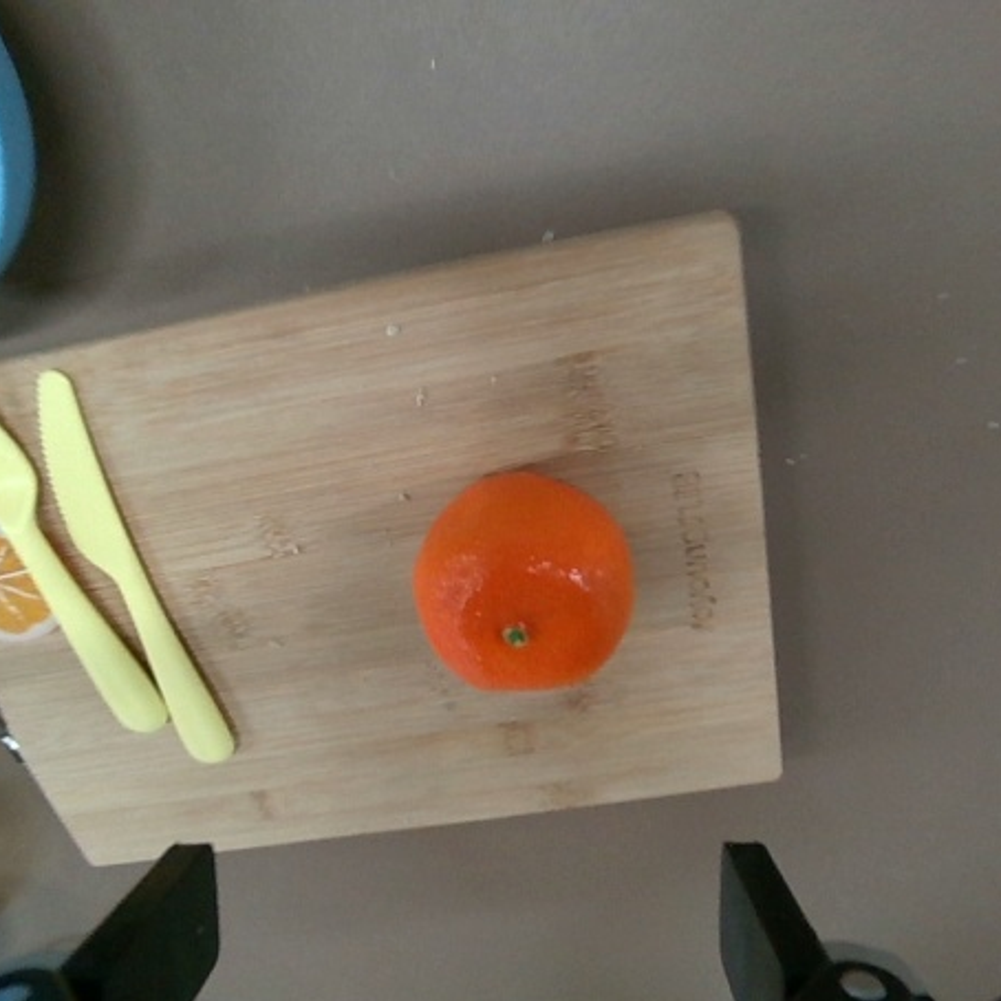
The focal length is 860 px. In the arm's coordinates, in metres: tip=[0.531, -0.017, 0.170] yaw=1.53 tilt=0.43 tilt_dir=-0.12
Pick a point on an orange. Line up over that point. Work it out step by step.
Orange: at (525, 583)
Going straight down, the gripper lands at: (501, 560)
Gap right in the picture: about 0.007 m
Gap up in the picture: about -0.007 m
Picture right, in the arm's axes = (cos(yaw), sin(yaw)) = (cos(1.53), sin(1.53)) = (0.041, 0.999)
Picture up, in the arm's axes = (-sin(yaw), cos(yaw)) = (-0.999, 0.041)
Move = gap right * picture right + gap up * picture up = 0.007 * (0.041, 0.999) + (-0.007) * (-0.999, 0.041) = (0.007, 0.007) m
Goal = tip + move = (0.531, -0.017) + (0.007, 0.007) = (0.538, -0.010) m
Length of the move = sqrt(0.007^2 + 0.007^2) = 0.010 m
Lined up to begin with (within 0.02 m)? 0.010 < 0.02, so yes
